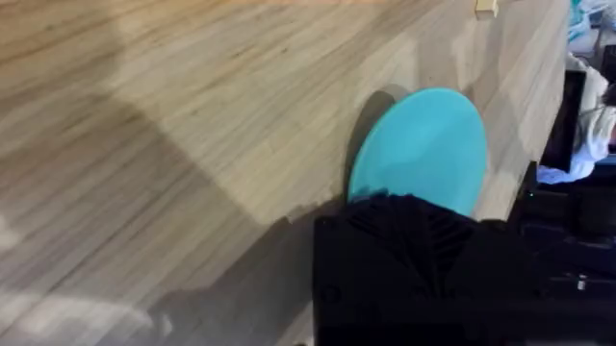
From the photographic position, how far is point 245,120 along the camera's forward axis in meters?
0.135

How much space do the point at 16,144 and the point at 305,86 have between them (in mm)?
107

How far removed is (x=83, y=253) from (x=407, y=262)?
11.3 cm

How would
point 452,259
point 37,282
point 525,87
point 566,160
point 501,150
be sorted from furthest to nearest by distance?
point 566,160 → point 525,87 → point 501,150 → point 452,259 → point 37,282

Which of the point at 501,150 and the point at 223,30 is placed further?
the point at 501,150

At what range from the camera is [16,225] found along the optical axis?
8.6 cm

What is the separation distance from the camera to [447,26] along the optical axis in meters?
0.273

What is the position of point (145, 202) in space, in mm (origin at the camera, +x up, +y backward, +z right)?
(-8, -110, -50)

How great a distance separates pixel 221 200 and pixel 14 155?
0.063m

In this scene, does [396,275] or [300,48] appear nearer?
[396,275]

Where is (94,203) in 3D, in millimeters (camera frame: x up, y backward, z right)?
(-8, -98, -59)

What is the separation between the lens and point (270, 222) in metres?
0.153

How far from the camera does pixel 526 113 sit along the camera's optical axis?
57.8 cm

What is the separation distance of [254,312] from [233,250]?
34 mm

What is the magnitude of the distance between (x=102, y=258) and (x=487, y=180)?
17.18 inches

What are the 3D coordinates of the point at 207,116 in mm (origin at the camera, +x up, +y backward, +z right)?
(21, -122, -34)

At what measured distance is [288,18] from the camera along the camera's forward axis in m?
0.145

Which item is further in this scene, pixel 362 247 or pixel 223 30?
pixel 362 247

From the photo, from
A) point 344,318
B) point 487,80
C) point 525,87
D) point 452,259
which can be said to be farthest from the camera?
point 525,87

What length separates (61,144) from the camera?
9.0cm

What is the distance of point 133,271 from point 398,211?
0.391 ft

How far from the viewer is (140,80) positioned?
103mm

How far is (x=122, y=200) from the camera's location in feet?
0.341
